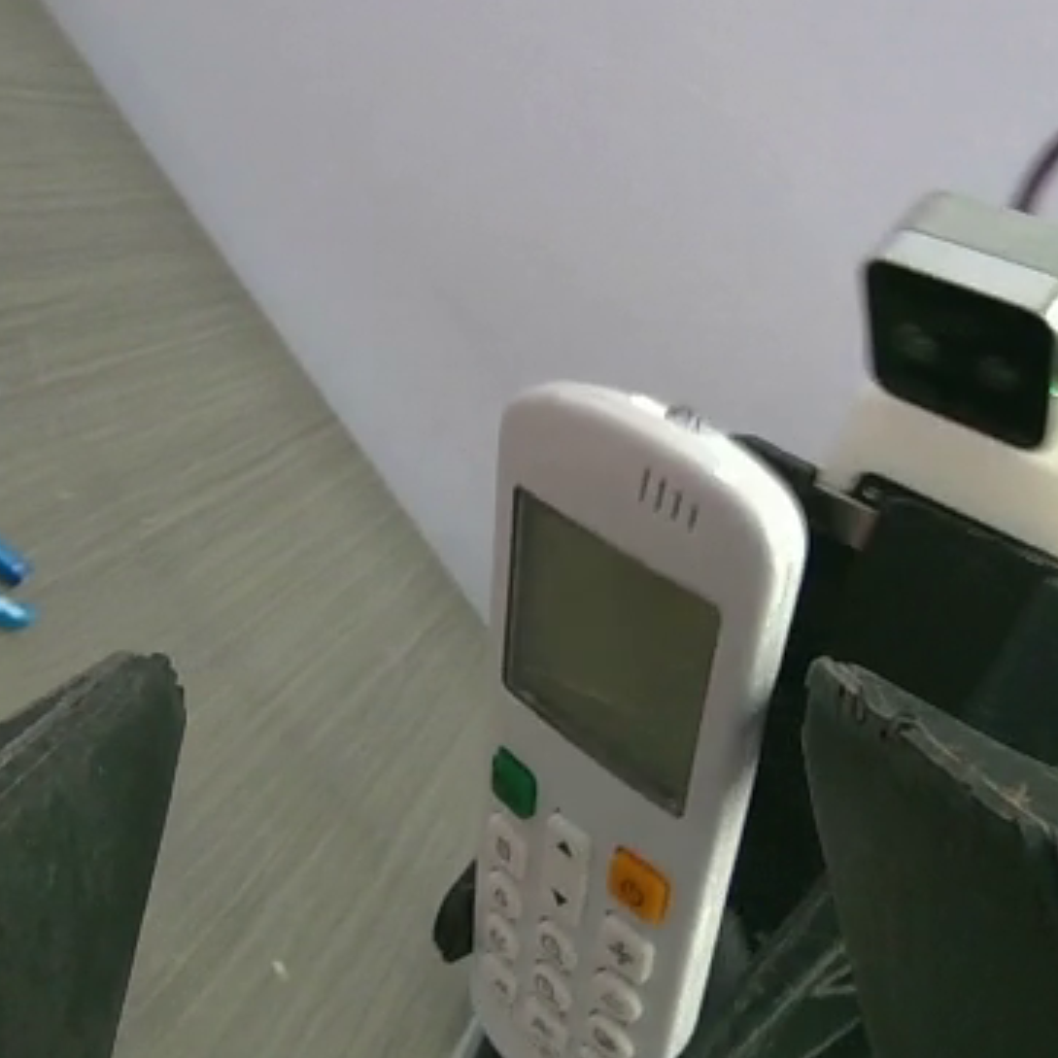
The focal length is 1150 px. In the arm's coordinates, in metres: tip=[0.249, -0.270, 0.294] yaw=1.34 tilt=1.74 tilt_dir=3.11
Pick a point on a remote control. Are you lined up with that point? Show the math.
Remote control: at (616, 767)
Spot straight below the gripper: (490, 679)
Offset right in the picture: about 0.027 m
Offset up in the picture: about 0.004 m
Picture right, in the arm's axes = (cos(yaw), sin(yaw)) = (cos(1.34), sin(1.34)) = (0.229, 0.973)
Picture up, in the arm's axes = (-sin(yaw), cos(yaw)) = (-0.973, 0.229)
Move = offset right * picture right + offset up * picture up = 0.027 * (0.229, 0.973) + 0.004 * (-0.973, 0.229) = (0.002, 0.027) m
Goal = tip + move = (0.249, -0.270) + (0.002, 0.027) = (0.251, -0.243) m
Length of the move = sqrt(0.002^2 + 0.027^2) = 0.027 m
Lined up (within 0.02 m)? 0.027 >= 0.02, so no
